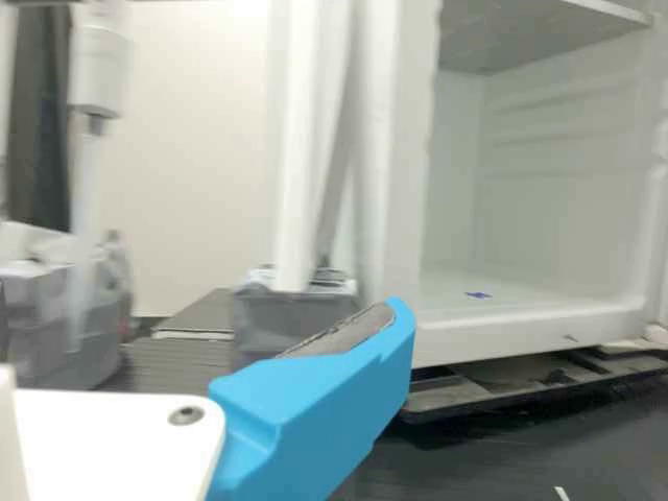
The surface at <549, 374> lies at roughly 40.7 centimetres from the camera.
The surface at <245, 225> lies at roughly 112.9 centimetres from the camera.
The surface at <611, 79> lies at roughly 48.7 centimetres from the camera.
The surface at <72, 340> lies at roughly 32.4 centimetres from the camera.
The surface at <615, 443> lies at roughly 33.3 centimetres from the camera.
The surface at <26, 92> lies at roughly 107.5 centimetres from the camera.
